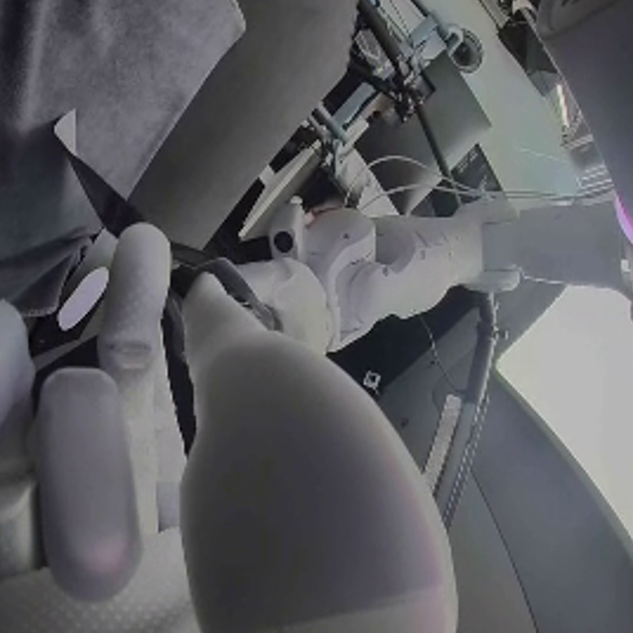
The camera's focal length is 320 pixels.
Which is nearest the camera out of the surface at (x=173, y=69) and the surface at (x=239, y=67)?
the surface at (x=173, y=69)
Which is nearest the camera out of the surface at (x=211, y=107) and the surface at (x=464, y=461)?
the surface at (x=211, y=107)
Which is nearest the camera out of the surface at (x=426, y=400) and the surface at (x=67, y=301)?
the surface at (x=67, y=301)
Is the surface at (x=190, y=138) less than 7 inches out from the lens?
no
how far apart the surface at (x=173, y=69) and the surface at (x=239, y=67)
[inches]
about 4.2 inches
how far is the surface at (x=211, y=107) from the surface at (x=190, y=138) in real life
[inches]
about 1.4 inches
